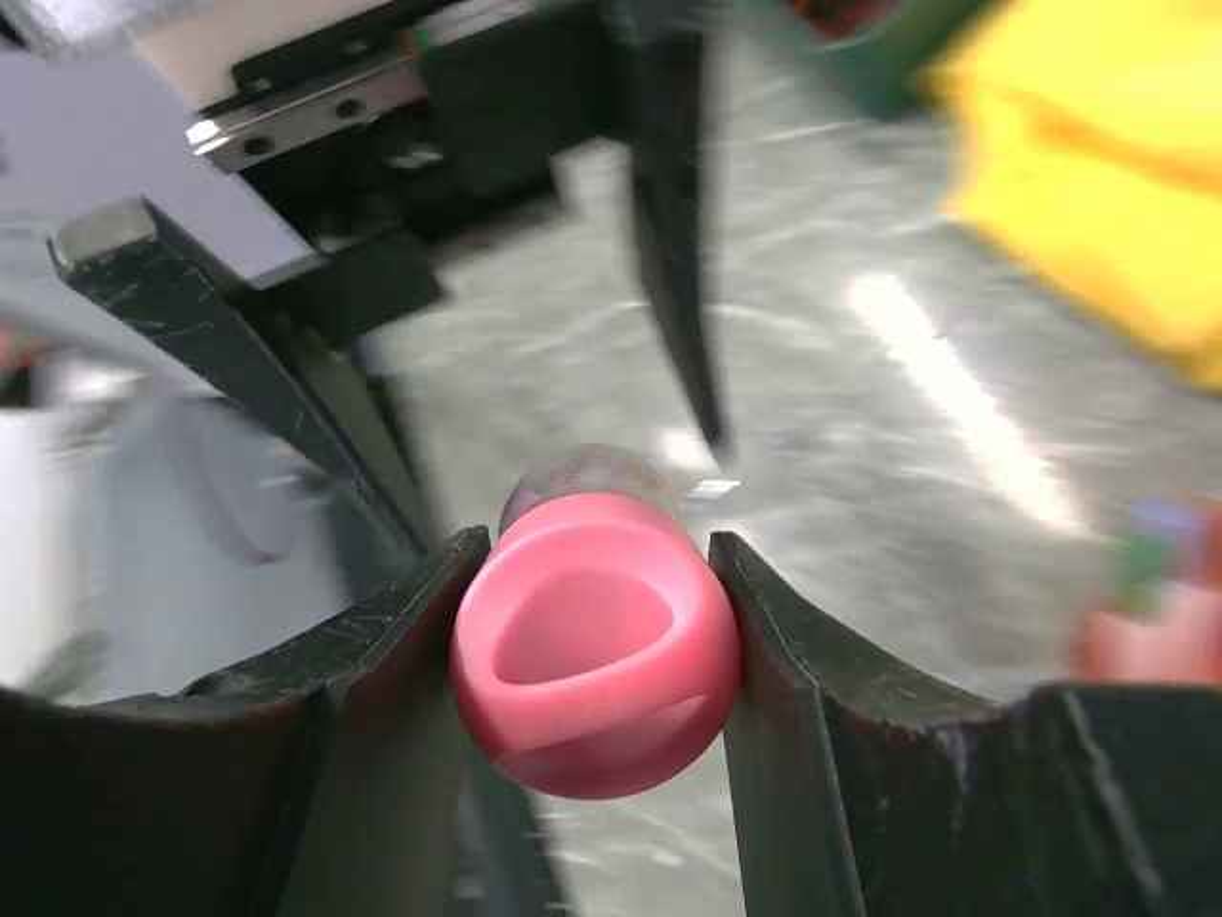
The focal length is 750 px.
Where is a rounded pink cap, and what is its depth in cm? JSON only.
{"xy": [596, 635], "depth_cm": 10.7}
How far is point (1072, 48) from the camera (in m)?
0.384
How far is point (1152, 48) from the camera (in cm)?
36.6
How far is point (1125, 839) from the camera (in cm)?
2.9
